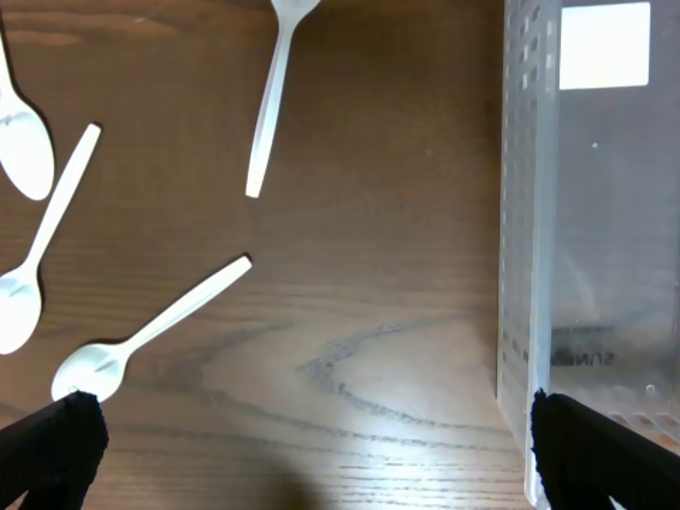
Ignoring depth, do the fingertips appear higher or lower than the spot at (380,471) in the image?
In the image, the fingertips appear higher than the spot at (380,471).
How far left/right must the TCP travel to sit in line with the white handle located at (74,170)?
That's 152 millimeters to the left.
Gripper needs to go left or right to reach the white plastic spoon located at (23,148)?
Pretty sure it's left.
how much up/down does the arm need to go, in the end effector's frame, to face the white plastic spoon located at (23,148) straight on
A correction of 6 millimeters up.
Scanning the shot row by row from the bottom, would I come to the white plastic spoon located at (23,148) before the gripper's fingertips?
No.
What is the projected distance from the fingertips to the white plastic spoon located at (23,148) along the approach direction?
Estimated 222 millimeters.
